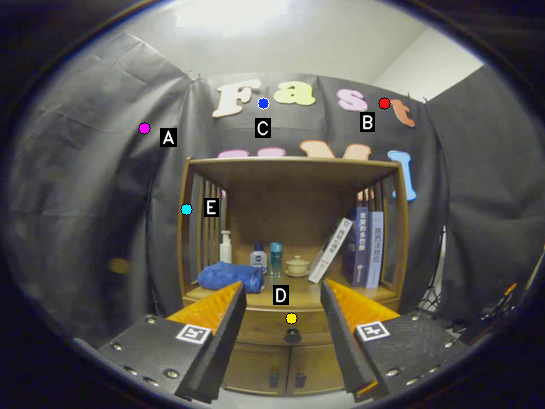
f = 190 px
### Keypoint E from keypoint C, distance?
approx. 85 cm

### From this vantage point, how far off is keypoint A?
approx. 65 cm

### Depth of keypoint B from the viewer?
approx. 92 cm

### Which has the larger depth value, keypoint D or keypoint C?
keypoint C

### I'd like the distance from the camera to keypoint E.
approx. 43 cm

